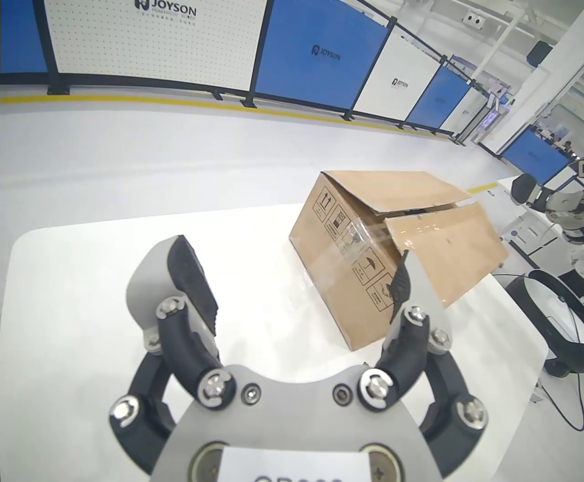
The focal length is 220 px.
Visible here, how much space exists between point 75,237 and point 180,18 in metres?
2.03

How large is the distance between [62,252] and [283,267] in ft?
1.06

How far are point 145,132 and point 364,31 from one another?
234.3cm

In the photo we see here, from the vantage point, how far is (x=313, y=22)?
1.86 meters

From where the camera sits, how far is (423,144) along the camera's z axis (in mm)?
3542

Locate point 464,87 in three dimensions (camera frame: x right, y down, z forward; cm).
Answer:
(289.0, -266.9, 352.7)

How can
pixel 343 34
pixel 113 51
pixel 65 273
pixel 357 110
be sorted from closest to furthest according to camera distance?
pixel 65 273 → pixel 113 51 → pixel 343 34 → pixel 357 110

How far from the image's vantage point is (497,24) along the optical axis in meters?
3.50

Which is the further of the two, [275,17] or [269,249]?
[275,17]

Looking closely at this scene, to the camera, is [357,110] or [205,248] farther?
[357,110]

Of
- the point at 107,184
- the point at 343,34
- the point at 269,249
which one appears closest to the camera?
the point at 269,249

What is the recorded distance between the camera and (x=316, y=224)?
1.167 ft

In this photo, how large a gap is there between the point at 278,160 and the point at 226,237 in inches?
59.67

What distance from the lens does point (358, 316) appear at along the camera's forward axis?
30.9 cm

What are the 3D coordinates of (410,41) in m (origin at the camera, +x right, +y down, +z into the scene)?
(1.430, -2.528, 2.566)

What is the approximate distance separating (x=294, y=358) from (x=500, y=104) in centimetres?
668.5

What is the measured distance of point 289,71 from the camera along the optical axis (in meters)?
2.12

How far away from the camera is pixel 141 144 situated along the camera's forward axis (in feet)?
4.37

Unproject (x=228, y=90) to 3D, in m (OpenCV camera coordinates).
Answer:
(-0.650, -1.417, 1.997)

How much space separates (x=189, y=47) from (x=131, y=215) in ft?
4.94

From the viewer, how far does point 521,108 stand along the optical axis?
4106 mm

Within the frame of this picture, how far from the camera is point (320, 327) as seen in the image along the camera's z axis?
13.77 inches
